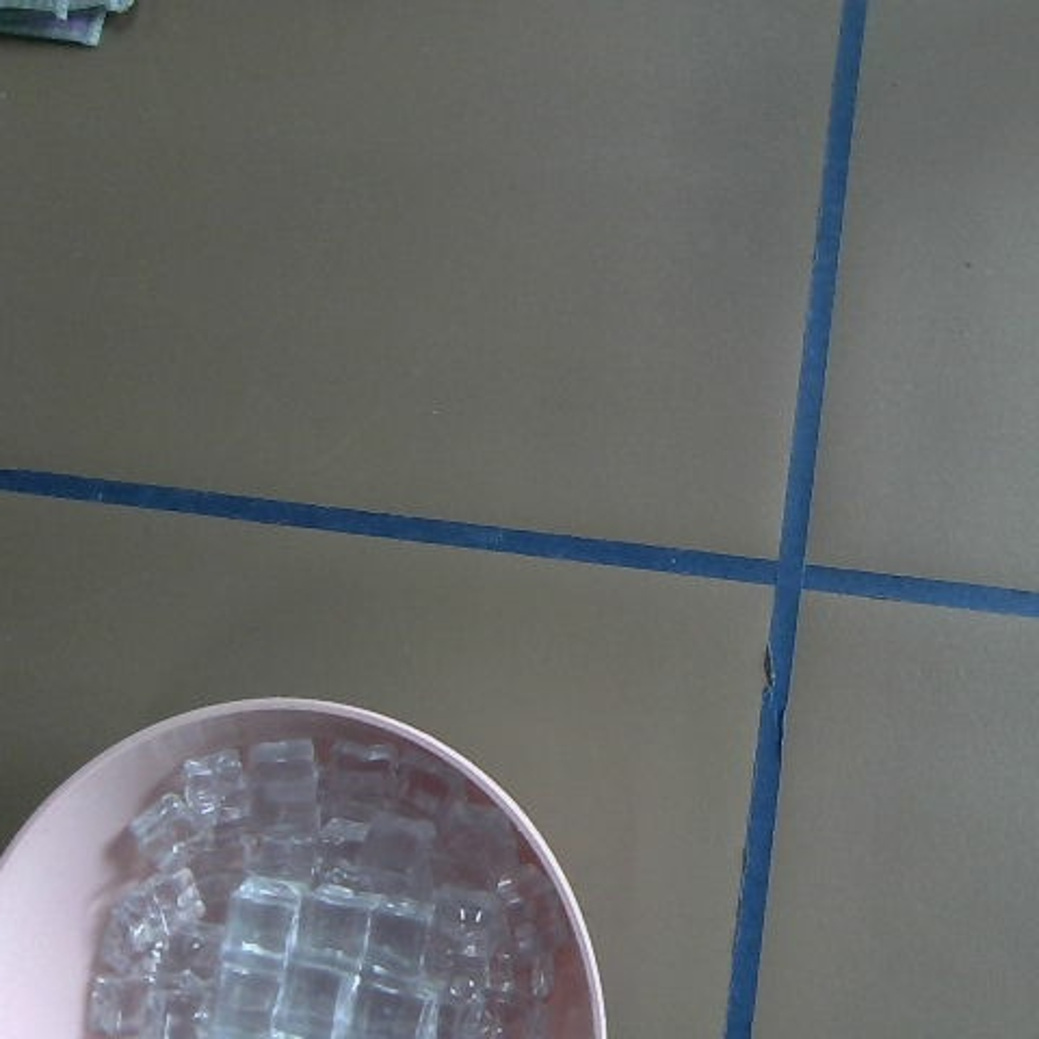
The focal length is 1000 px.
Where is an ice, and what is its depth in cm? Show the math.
Location: (169, 827)
Edges: (143, 856), (191, 808)
Size in pixels = sqrt((191 - 143)**2 + (856 - 808)**2) = 68 px
True size ~ 2.4 cm
Distance = focal length * true size / size in pixels = 1000 * 2.4 / 68 = 35.3 cm
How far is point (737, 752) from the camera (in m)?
0.391
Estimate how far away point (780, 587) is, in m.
0.399
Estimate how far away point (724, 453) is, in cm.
40.7
